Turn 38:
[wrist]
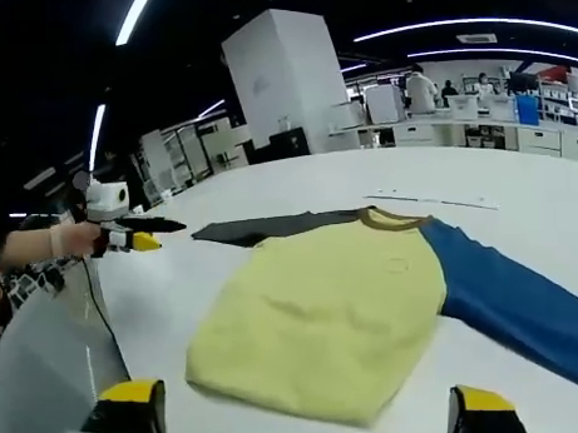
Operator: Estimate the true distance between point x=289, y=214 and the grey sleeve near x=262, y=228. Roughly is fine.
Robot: 0.07 m
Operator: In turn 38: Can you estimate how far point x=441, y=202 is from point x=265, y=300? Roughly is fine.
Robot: 0.38 m
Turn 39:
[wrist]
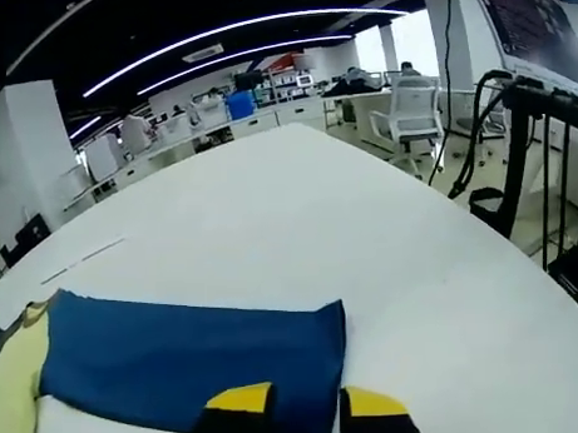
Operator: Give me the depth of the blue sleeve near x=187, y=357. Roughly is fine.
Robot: 0.17 m
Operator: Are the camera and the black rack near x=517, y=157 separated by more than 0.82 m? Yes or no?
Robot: no
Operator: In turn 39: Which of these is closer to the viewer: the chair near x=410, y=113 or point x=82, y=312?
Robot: point x=82, y=312
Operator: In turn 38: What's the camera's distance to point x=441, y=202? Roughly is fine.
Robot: 0.45 m
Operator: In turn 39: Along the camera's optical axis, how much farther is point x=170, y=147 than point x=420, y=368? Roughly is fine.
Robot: 1.93 m
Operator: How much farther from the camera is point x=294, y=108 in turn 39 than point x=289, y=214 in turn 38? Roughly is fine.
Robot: 1.55 m
